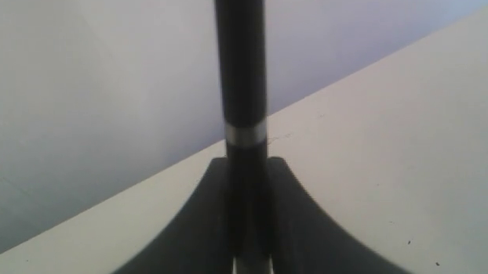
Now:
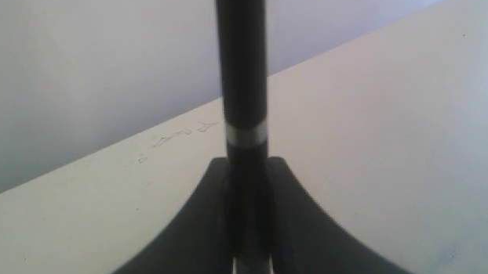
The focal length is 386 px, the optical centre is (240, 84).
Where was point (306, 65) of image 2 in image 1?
[370, 71]
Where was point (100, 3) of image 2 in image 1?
[155, 30]
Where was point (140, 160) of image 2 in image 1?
hidden
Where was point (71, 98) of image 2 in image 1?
[136, 122]
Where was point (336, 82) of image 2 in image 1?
[405, 88]
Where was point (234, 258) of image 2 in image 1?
on the gripper
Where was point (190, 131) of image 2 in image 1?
hidden
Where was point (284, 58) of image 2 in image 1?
[345, 64]
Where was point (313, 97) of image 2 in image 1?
[380, 107]
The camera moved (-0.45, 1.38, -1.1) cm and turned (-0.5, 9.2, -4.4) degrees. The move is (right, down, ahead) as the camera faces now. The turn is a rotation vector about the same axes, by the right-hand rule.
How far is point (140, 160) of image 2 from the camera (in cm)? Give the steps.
In image 1: hidden, so can't triangulate
Estimated depth ≈ 39.8 cm
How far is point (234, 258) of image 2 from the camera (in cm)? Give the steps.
In image 1: it moves with the camera, so can't triangulate
Estimated depth ≈ 10.4 cm
